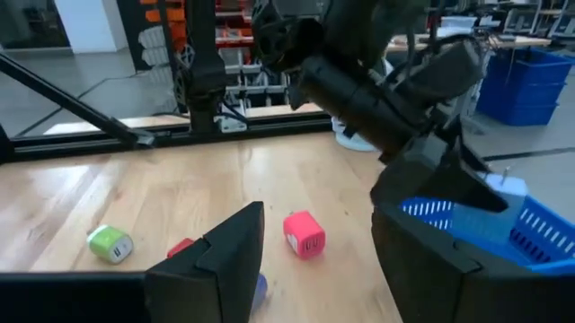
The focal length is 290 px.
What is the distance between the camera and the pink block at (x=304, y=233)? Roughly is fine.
From the lens, the pink block at (x=304, y=233) is about 12 in away.
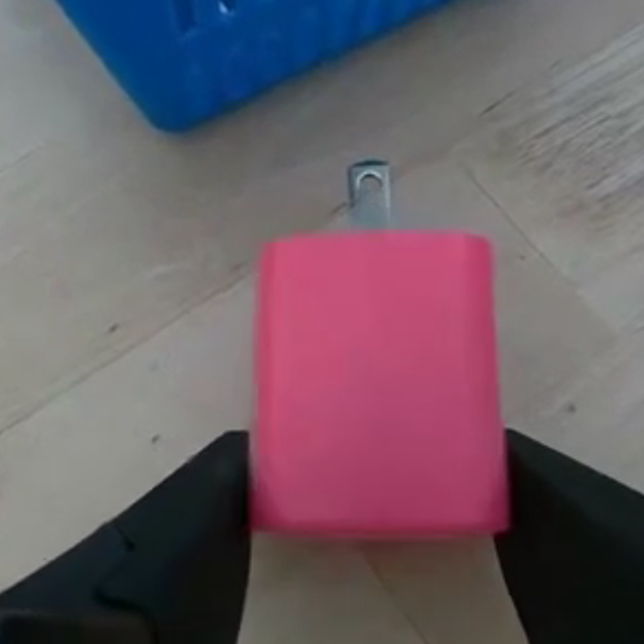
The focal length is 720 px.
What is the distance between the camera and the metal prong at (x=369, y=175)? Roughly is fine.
From the lens, the metal prong at (x=369, y=175) is about 5 in away.
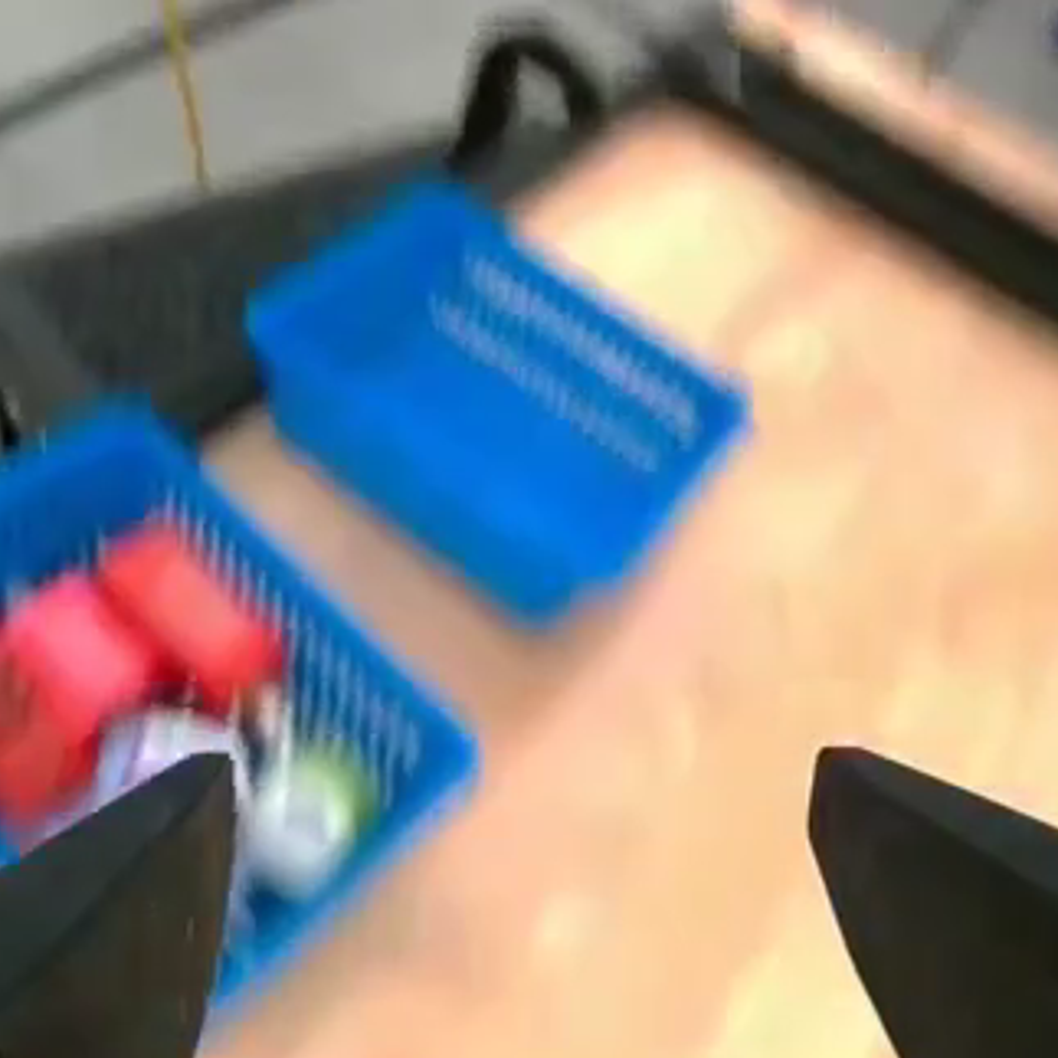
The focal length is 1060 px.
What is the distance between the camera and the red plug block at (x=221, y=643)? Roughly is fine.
From the lens, the red plug block at (x=221, y=643) is about 11 in away.
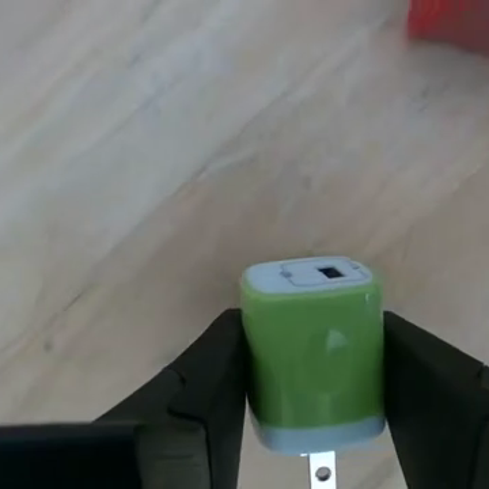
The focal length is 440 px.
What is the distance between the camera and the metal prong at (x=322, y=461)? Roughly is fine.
From the lens, the metal prong at (x=322, y=461) is about 4 in away.
